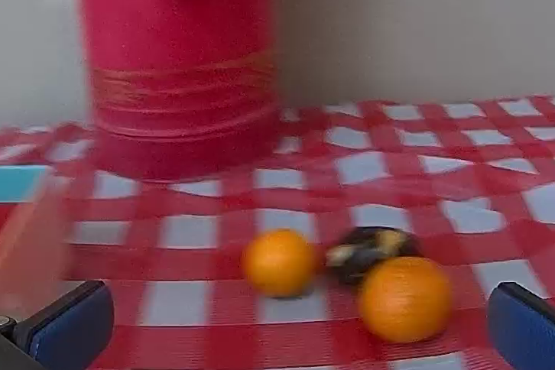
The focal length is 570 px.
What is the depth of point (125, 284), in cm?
28.2
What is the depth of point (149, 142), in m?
0.377
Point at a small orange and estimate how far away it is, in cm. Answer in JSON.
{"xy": [406, 291], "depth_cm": 22.7}
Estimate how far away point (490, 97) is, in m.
0.545
